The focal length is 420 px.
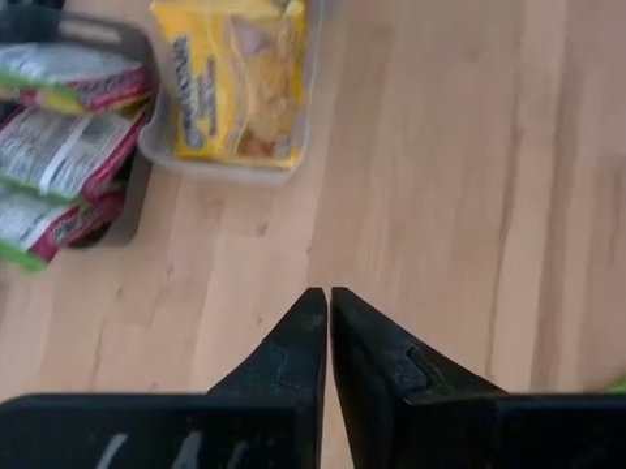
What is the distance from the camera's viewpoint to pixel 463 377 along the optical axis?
6.4 centimetres

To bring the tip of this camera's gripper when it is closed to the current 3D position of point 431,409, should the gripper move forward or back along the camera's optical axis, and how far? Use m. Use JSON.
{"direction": "back", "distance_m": 0.058}

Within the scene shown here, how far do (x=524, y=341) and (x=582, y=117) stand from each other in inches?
9.65

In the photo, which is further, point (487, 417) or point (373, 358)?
point (373, 358)

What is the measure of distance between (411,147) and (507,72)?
137 millimetres

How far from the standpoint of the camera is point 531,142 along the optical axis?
0.450 meters

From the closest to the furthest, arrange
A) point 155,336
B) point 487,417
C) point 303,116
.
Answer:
point 487,417 < point 155,336 < point 303,116

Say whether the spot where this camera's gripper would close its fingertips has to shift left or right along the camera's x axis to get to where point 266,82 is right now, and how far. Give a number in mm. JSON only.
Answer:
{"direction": "left", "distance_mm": 45}

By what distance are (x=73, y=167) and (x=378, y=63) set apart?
0.313 m

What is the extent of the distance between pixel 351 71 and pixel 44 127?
29.6 centimetres

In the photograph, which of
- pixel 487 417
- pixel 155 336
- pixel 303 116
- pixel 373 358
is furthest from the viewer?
pixel 303 116

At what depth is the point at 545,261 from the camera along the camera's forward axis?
434 mm

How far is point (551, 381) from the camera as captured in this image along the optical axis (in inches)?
16.50

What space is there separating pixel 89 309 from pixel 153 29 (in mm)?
293

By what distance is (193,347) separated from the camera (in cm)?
39.4

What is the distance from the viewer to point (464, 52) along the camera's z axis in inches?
17.98

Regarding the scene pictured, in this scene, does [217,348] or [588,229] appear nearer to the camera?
[217,348]

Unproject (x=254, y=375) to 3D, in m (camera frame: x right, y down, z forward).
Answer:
(-0.009, 0.021, 0.062)

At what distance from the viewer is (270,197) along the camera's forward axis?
0.419 m

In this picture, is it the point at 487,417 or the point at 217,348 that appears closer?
the point at 487,417

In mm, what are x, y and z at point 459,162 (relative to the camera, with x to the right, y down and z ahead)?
(150, -74, 440)

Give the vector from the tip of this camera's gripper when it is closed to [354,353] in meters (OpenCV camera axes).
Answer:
(0.003, 0.004, -0.026)

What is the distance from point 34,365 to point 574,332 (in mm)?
523

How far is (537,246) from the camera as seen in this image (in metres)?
0.436

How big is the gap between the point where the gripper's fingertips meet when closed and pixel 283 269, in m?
0.304

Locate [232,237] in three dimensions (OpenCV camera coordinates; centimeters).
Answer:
(-7.9, 0.3, 41.1)

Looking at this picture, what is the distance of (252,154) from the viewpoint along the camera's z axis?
0.399 m
